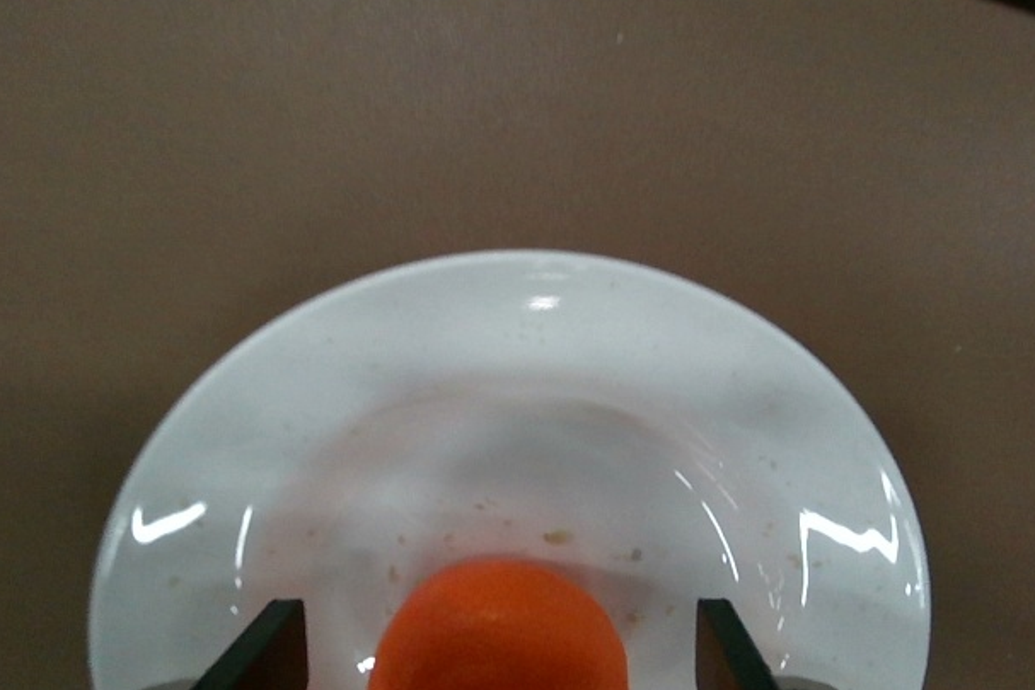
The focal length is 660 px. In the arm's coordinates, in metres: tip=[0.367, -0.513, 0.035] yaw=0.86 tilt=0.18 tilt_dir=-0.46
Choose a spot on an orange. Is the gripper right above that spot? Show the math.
Orange: pixel (498, 670)
Going straight down, the gripper lands at: (502, 612)
Gap right in the picture ≈ 0.000 m
Gap up in the picture ≈ -0.004 m
Picture right, in the arm's axes = (cos(yaw), sin(yaw)) = (cos(0.86), sin(0.86)) = (0.652, 0.758)
Picture up, in the arm's axes = (-sin(yaw), cos(yaw)) = (-0.758, 0.652)
Move = gap right × picture right + gap up × picture up = 0.000 × (0.652, 0.758) + (-0.004) × (-0.758, 0.652) = (0.003, -0.003) m
Goal = tip + move = (0.367, -0.513) + (0.003, -0.003) = (0.370, -0.516) m
Length of the move = √(0.003² + (-0.003)²) = 0.004 m
Lined up (within 0.02 m)? 0.004 < 0.02, so yes
